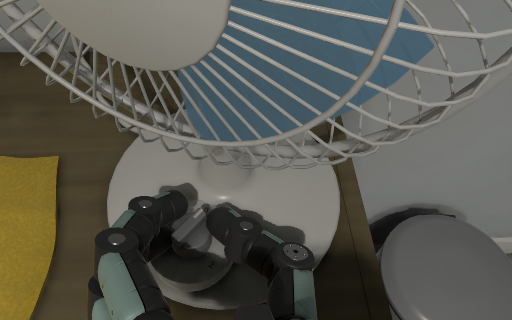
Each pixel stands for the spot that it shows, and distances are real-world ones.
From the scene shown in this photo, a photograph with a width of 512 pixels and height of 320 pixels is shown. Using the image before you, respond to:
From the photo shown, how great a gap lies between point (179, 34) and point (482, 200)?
0.930 metres

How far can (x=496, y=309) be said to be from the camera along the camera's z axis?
0.670 meters

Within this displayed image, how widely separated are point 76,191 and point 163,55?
27.9 centimetres

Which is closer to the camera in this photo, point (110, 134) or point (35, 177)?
point (35, 177)

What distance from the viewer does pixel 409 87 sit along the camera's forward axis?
0.573 m

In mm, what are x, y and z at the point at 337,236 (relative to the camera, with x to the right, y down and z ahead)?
(73, 68, 359)

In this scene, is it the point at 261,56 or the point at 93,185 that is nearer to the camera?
the point at 261,56

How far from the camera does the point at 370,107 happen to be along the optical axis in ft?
1.977

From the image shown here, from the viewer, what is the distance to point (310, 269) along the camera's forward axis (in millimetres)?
258

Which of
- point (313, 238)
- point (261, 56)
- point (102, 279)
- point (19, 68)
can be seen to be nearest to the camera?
point (261, 56)

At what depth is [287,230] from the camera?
334 millimetres

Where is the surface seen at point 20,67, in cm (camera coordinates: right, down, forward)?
(-26.9, -10.6, 46.1)

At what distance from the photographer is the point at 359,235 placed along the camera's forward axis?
361 mm

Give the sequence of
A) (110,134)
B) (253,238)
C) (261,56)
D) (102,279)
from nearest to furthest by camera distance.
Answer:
(261,56), (102,279), (253,238), (110,134)

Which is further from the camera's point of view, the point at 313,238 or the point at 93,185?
the point at 93,185

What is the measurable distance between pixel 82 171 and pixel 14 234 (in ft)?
0.257

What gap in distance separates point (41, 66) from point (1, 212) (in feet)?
0.760

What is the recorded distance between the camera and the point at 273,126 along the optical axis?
0.510ft

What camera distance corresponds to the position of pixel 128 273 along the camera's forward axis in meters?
0.199

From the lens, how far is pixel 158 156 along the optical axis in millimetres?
368

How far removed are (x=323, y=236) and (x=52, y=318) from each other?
8.76 inches

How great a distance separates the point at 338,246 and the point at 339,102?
246 millimetres

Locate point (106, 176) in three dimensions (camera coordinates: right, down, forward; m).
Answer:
(-0.142, 0.016, 0.384)
